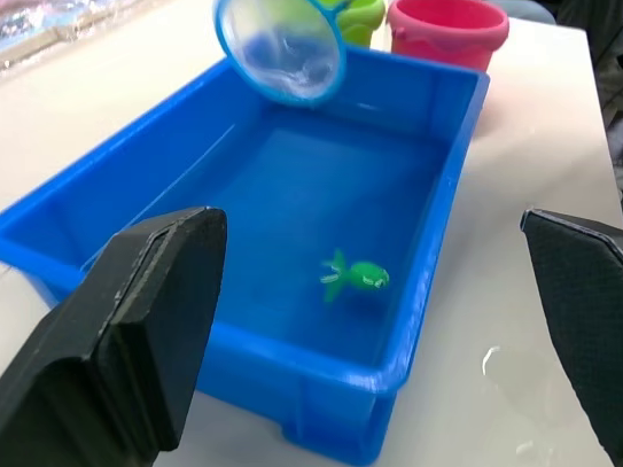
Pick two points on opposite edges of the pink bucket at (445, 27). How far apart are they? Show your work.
Physical span ≈ 10.5 cm
Endpoints: (388, 16), (505, 39)
Apparent span = √((505 − 388)² + (39 − 16)²) = 119 px
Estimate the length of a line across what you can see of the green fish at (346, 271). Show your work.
Physical span ≈ 3.3 cm
Endpoints: (320, 279), (376, 264)
Apparent span = √((376 − 320)² + (279 − 264)²) = 58 px
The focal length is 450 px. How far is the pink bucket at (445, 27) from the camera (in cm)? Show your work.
Depth = focal length × physical span / apparent span = 450 × 10.5 / 119 = 39.7 cm
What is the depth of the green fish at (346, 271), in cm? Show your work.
Depth = focal length × physical span / apparent span = 450 × 3.3 / 58 = 25.6 cm
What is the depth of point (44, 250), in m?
0.228
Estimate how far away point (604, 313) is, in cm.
7.2
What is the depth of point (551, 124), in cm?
46.0
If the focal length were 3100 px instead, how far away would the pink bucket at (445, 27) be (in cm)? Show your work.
Depth = focal length × physical span / apparent span = 3100 × 10.5 / 119 = 273.5 cm
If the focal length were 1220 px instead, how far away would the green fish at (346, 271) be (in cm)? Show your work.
Depth = focal length × physical span / apparent span = 1220 × 3.3 / 58 = 69.4 cm
